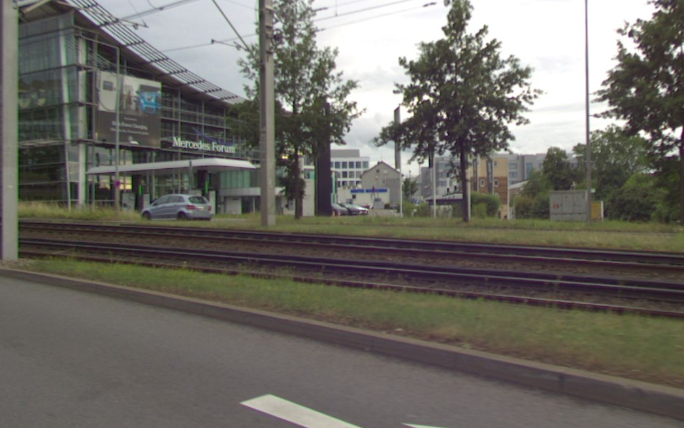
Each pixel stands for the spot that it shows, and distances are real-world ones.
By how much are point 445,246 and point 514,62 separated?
61.4ft

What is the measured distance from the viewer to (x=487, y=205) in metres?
61.7

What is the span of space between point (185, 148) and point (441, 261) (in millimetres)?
71357

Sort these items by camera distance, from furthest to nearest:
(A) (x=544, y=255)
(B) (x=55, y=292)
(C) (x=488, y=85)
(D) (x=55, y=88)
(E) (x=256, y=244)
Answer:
(D) (x=55, y=88) → (C) (x=488, y=85) → (E) (x=256, y=244) → (A) (x=544, y=255) → (B) (x=55, y=292)

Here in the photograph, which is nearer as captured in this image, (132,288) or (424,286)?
(132,288)

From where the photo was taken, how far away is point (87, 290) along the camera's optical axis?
1063cm

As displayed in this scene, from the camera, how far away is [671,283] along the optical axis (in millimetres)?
9339

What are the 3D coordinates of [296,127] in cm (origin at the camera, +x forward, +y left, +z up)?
(3511, 228, 445)

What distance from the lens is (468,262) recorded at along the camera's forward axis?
12581 millimetres

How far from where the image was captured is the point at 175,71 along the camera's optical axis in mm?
75985

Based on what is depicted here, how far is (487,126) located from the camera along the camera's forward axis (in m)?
28.7

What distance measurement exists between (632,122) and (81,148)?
6040 centimetres

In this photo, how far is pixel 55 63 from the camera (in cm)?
7050

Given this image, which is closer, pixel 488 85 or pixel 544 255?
pixel 544 255

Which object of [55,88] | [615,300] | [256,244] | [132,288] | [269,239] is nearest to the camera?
[615,300]

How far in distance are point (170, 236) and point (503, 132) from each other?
1586 cm

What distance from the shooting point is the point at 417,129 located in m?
29.9

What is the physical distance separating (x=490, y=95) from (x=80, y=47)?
55.8m

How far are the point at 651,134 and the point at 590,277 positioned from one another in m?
17.8

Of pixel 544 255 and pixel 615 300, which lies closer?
pixel 615 300

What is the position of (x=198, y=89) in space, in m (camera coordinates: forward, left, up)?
(79.81, 16.77, 14.43)

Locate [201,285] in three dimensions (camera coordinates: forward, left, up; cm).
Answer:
(1007, 204, -102)

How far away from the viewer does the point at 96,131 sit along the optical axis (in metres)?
71.0
